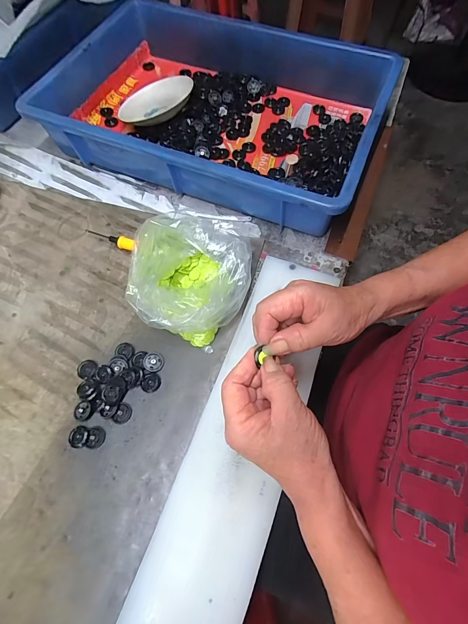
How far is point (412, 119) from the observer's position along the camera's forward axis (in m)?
1.250

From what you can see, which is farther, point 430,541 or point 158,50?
point 158,50

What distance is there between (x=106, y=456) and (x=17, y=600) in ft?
0.383

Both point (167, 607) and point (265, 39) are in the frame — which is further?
point (265, 39)

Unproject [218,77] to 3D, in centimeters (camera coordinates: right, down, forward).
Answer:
(-2.3, -37.7, 50.7)

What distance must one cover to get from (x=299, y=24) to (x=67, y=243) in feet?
6.802

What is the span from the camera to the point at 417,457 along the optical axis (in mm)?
191

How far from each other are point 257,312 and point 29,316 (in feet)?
0.907

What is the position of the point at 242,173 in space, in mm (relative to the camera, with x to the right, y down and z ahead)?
(11, -150, 340)

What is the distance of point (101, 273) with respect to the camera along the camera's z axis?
39.5 centimetres

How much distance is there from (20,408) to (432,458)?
0.367 m

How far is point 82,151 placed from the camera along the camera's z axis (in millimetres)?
436

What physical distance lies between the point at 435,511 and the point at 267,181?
30.8 centimetres

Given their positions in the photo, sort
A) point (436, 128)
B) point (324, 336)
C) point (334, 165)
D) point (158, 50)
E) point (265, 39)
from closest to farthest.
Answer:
point (324, 336)
point (334, 165)
point (265, 39)
point (158, 50)
point (436, 128)

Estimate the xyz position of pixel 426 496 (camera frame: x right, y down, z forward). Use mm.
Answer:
(114, 108, 177)

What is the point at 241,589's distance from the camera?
0.844 ft

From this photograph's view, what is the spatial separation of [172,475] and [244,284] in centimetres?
19.7

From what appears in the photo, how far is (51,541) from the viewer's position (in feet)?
0.943

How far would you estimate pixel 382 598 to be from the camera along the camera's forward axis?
0.193 meters

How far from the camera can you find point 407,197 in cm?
114.8

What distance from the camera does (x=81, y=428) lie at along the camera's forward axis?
32.0cm

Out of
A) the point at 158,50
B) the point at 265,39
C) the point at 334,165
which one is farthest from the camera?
the point at 158,50

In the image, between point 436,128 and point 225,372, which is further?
point 436,128
